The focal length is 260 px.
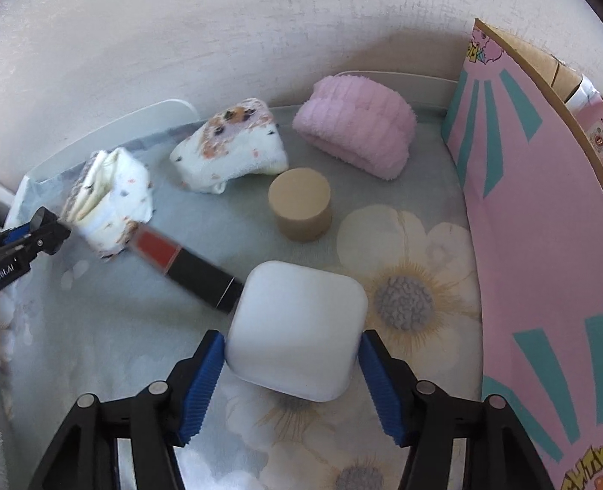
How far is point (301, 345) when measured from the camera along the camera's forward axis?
111 mm

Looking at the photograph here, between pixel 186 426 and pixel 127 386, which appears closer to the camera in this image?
pixel 186 426

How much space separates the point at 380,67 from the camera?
16.0cm

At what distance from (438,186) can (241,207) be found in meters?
0.14

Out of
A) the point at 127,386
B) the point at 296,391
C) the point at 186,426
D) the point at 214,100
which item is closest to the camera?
the point at 186,426

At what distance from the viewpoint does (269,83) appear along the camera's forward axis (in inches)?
7.05

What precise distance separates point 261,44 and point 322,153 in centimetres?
9.6

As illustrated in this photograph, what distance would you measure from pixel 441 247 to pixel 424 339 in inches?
2.33

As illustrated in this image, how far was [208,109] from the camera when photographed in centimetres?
19.6

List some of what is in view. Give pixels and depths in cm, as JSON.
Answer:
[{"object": "rolled pink towel", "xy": [355, 128], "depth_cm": 14.7}, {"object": "white square box", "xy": [297, 329], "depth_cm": 11.4}, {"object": "red-and-black stick-shaped box", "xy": [186, 265], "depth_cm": 14.0}, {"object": "flowered cloth", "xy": [400, 301], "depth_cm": 14.4}, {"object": "tan cylinder", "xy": [301, 209], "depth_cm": 13.8}]

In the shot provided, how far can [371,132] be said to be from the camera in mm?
146

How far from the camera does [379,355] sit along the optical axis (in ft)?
0.30

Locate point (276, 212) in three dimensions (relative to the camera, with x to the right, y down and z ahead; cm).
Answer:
(-1.3, -1.7, 13.9)

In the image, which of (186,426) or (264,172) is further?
(264,172)

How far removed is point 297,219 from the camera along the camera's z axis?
13.8 centimetres

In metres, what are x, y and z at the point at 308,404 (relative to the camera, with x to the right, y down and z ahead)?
(0.005, 0.088, 0.127)

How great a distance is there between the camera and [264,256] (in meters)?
0.16

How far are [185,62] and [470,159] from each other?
21.8 cm
